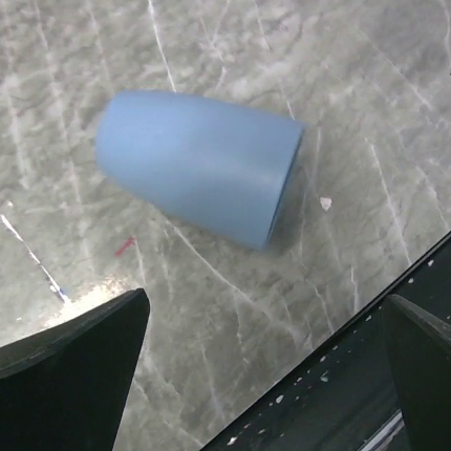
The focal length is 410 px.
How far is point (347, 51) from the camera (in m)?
0.309
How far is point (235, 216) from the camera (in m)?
0.218
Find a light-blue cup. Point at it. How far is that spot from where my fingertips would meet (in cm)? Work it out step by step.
Where the fingertips would meet: at (263, 303), depth ≈ 14.9 cm
Light-blue cup: at (208, 159), depth ≈ 21.0 cm
Ahead = object depth − fingertip depth = 21.0 − 14.9 = 6.1 cm
Right of the fingertips ≈ -3.1 cm
Down from the fingertips ≈ -6.6 cm
Total distance = √(ahead² + right² + down²) = √(6.1² + (-3.1)² + (-6.6)²) = 9.5 cm
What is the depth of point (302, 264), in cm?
27.9
